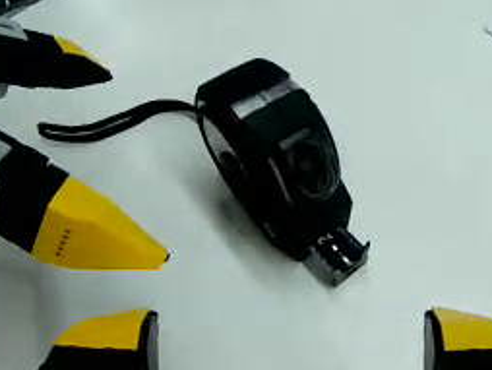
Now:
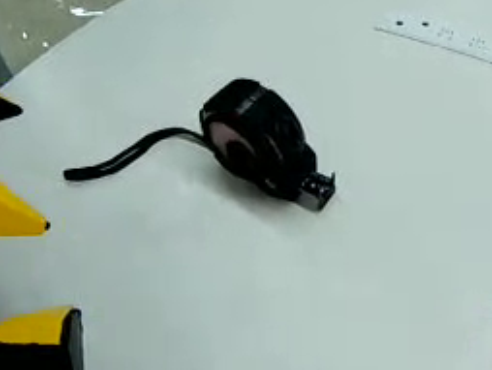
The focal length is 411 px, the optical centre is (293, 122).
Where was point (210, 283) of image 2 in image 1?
hidden
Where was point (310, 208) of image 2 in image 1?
[322, 279]
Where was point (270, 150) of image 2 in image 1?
[273, 184]
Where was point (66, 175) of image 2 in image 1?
[40, 129]
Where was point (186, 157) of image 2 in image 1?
[184, 147]
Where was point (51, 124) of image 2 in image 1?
hidden
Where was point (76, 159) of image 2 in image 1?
[63, 111]
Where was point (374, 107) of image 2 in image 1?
[459, 143]
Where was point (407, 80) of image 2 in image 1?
out of view
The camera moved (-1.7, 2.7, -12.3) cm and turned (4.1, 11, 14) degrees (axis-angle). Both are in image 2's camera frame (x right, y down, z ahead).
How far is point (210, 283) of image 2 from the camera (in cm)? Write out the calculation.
Same point in image 1: hidden, so can't triangulate
Depth ≈ 28.5 cm
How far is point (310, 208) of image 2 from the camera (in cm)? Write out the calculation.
Same point in image 1: (322, 279)
Lens distortion: too large to triangulate
Depth ≈ 32.4 cm
